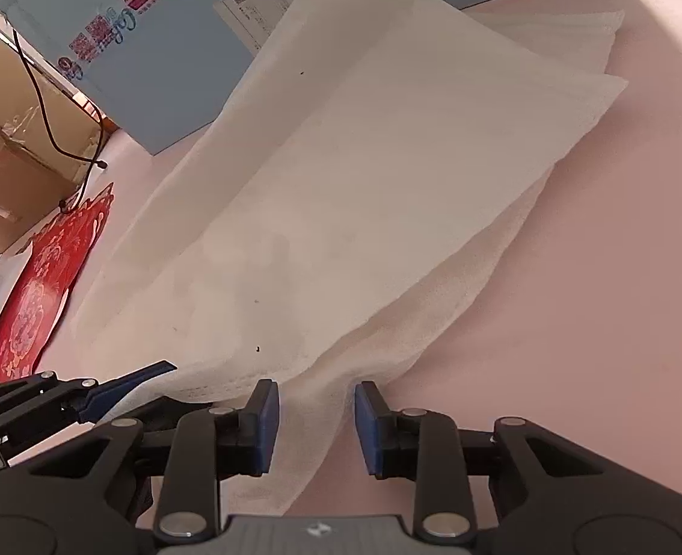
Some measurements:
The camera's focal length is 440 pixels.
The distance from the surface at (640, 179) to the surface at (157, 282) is 28.4 cm.
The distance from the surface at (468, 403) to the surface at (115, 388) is 15.7 cm.
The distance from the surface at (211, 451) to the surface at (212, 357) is 12.0 cm.
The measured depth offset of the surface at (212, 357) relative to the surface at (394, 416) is 9.1 cm.
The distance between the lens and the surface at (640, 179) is 15.2 cm.
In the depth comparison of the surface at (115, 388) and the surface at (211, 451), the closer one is the surface at (211, 451).
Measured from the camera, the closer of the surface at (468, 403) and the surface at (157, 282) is the surface at (468, 403).
